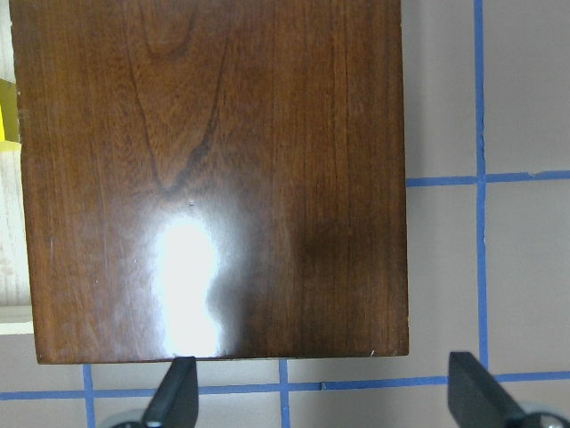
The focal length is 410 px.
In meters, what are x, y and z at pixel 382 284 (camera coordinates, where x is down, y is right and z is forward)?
(0.049, 0.064, 0.281)

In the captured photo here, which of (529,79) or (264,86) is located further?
(529,79)

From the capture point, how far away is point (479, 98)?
0.48m

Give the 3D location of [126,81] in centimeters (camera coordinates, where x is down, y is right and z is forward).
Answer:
(-8.9, -11.0, 27.8)

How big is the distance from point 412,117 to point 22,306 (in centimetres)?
45.7

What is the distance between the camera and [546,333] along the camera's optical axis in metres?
0.50

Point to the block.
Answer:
(7, 111)

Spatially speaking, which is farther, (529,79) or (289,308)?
(529,79)

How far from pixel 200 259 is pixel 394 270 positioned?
13.3 cm

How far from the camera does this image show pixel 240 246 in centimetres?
28.3

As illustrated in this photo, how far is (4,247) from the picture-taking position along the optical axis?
41.1 cm

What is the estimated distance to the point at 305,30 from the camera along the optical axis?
0.27 m

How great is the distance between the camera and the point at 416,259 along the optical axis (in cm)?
49.5

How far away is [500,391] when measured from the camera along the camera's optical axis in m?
0.12

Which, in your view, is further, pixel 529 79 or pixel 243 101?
pixel 529 79

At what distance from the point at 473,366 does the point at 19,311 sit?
1.259ft

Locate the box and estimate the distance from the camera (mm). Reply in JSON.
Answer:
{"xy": [214, 178], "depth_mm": 281}

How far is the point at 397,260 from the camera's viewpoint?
279 mm

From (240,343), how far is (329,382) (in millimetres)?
262
